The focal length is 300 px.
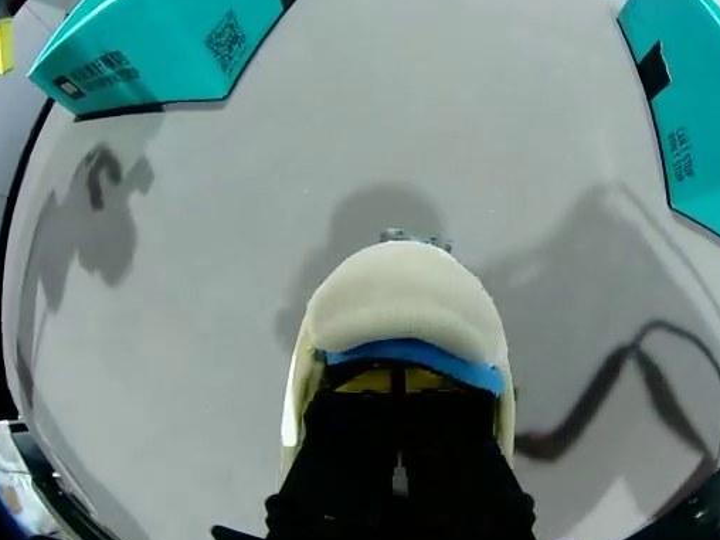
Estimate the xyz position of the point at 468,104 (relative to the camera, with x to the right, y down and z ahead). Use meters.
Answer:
(0.076, -0.120, 0.183)

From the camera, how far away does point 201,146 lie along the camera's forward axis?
209 mm

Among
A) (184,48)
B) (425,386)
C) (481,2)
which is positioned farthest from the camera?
(481,2)

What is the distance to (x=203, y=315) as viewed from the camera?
191 mm

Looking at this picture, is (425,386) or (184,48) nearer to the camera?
(425,386)

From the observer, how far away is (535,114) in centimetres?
17.6

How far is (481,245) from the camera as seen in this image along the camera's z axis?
0.561 feet

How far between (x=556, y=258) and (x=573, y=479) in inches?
6.76

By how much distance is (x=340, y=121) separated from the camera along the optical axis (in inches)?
7.64

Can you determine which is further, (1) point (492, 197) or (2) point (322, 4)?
(2) point (322, 4)

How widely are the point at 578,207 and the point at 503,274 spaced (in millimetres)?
77

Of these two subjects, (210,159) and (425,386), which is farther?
(210,159)

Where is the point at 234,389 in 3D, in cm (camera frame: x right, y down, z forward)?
(-8.7, 8.1, 18.2)

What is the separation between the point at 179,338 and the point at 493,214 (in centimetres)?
23.6

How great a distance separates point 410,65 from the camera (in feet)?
0.635

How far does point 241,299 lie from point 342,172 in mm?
106

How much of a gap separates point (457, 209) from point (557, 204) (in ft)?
0.238

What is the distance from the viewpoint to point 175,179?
20.9 centimetres

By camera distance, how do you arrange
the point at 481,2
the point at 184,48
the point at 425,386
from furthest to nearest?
the point at 481,2 > the point at 184,48 > the point at 425,386

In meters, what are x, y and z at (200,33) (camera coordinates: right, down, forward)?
(-0.125, -0.166, 0.145)

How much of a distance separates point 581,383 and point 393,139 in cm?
21.1

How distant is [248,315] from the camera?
0.610 ft

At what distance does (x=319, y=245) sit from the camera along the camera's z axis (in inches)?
7.27
